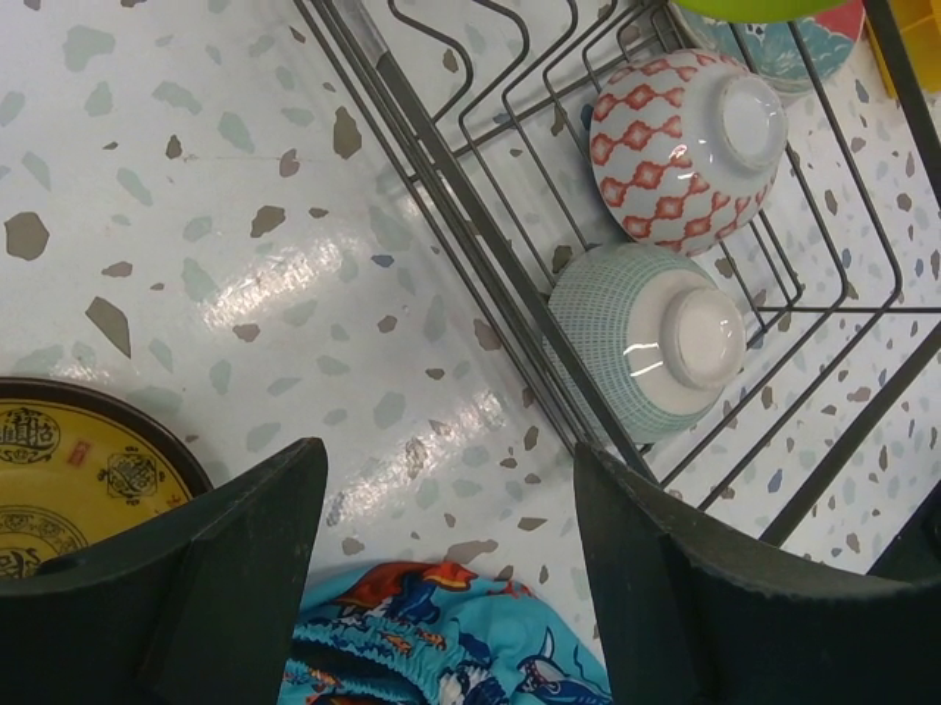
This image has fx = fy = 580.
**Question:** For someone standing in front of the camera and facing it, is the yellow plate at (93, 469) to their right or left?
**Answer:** Right.

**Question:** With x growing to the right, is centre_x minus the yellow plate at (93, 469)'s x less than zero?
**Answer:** No.

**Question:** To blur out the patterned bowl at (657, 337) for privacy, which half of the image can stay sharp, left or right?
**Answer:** Left.

